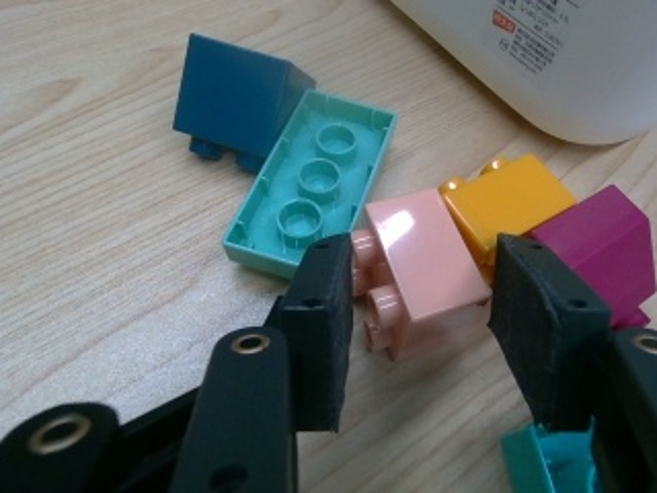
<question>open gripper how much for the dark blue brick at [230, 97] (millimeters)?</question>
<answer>around 33 millimeters</answer>
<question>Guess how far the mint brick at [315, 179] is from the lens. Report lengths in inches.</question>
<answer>around 5.4 inches</answer>
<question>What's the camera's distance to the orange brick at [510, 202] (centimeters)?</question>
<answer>around 11.2 centimeters</answer>
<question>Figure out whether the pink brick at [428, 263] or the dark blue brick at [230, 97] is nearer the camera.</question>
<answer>the pink brick</answer>
